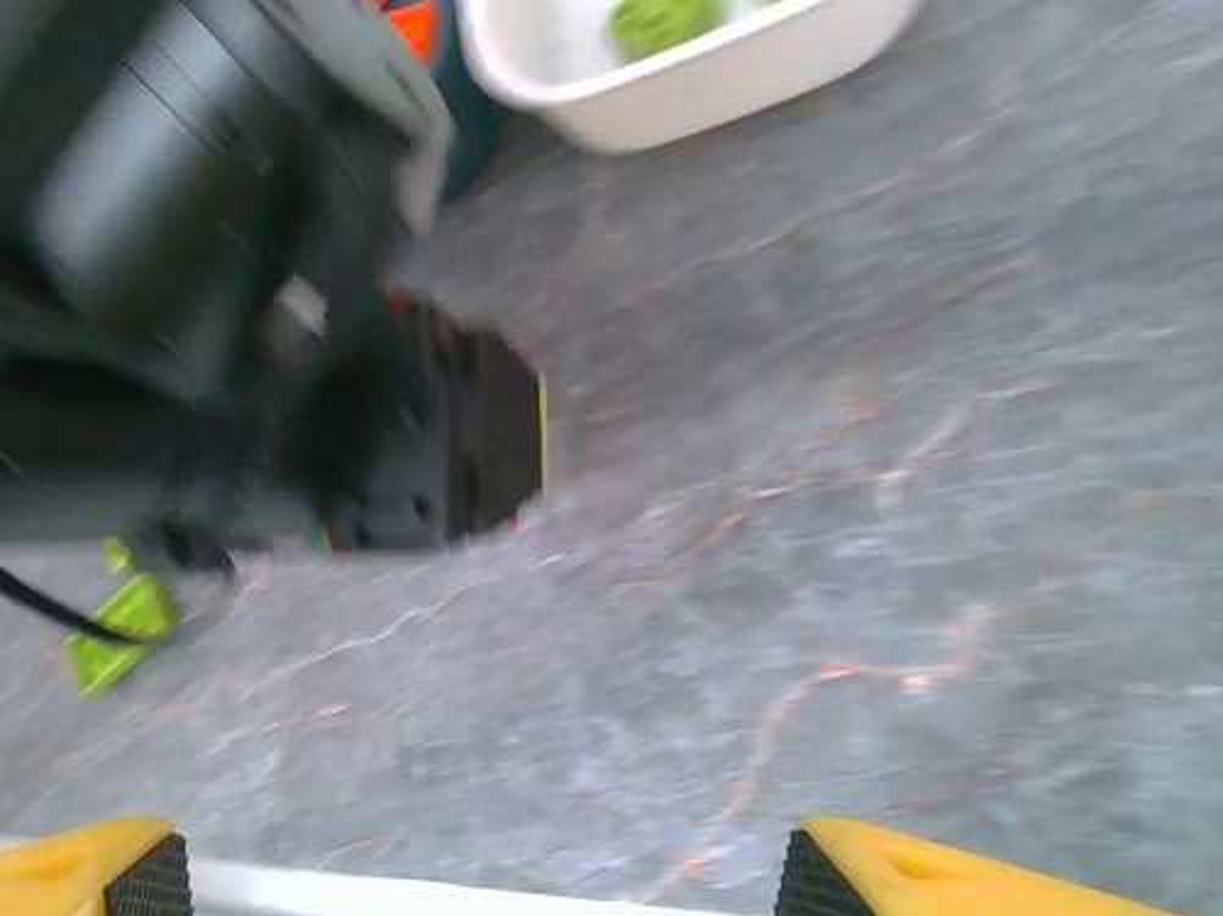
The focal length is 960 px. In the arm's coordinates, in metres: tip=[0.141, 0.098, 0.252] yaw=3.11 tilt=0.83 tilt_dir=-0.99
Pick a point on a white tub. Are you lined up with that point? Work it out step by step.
White tub: at (762, 69)
Spot straight below the gripper: (893, 741)
Error right in the image ≈ -0.018 m
Error up in the image ≈ 0.221 m
Image right, in the arm's axes = (cos(yaw), sin(yaw)) = (cos(3.11), sin(3.11)) = (-1.000, 0.032)
Image up, in the arm's axes = (-sin(yaw), cos(yaw)) = (-0.032, -1.000)
Move = error right * image right + error up * image up = -0.018 * (-1.000, 0.032) + 0.221 * (-0.032, -1.000) = (0.011, -0.222) m
New position = tip + move = (0.141, 0.098) + (0.011, -0.222) = (0.152, -0.124) m
Distance to move = sqrt(0.011^2 + (-0.222)^2) = 0.222 m
Lined up (within 0.02 m)? 0.222 >= 0.02, so no
